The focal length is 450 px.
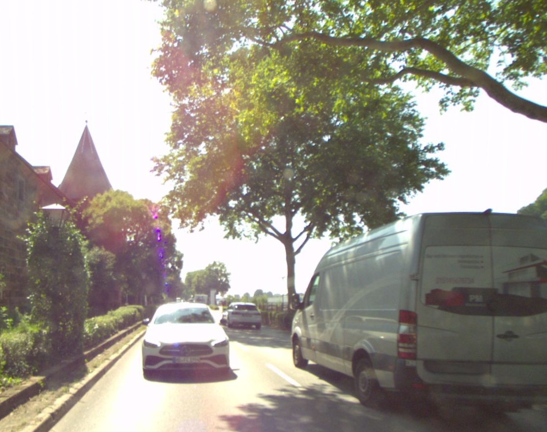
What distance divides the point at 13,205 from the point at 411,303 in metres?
21.8

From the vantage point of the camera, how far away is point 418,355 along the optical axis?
5.07 metres

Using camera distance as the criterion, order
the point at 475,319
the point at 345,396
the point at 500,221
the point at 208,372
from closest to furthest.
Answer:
the point at 475,319, the point at 500,221, the point at 345,396, the point at 208,372

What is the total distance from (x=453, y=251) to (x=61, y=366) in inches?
273

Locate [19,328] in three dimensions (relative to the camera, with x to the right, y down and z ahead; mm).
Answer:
(-10675, 4530, 16562)

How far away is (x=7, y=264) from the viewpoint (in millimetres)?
19979

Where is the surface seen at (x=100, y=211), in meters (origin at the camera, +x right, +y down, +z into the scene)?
(-15.09, -0.63, 37.38)

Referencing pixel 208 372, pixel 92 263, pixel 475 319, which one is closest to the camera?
pixel 475 319

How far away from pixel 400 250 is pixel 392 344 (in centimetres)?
118

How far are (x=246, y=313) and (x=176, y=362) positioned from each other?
1491 cm

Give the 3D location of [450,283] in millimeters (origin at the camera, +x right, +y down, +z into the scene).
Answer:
(1691, 709, 4938)

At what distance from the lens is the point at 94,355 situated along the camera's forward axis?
32.4 ft

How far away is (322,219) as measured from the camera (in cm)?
3070

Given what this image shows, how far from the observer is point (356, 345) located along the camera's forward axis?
679 cm

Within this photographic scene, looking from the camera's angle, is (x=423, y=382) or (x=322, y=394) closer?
(x=423, y=382)

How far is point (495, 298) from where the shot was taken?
4.88 meters

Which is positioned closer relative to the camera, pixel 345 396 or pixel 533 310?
pixel 533 310

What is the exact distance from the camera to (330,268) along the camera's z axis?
28.1ft

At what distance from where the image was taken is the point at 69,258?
884cm

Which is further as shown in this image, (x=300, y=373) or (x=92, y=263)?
(x=92, y=263)

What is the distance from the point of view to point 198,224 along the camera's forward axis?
32.5 m

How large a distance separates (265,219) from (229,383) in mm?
31513

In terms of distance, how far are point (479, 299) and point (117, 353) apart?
31.0 feet
